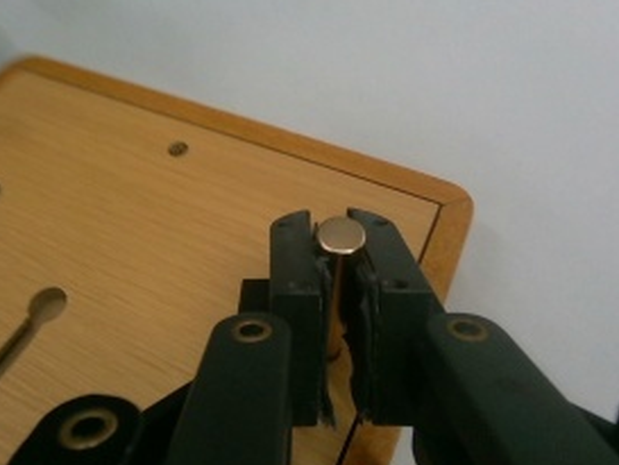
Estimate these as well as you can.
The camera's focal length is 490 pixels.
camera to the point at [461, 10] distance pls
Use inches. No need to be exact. It's 9 in away.
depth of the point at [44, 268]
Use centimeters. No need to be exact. I'd estimate 11 cm.
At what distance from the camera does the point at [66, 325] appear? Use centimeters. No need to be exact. Around 10 cm.
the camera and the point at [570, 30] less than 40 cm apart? yes
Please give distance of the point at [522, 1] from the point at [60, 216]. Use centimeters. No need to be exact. Just about 22 cm.
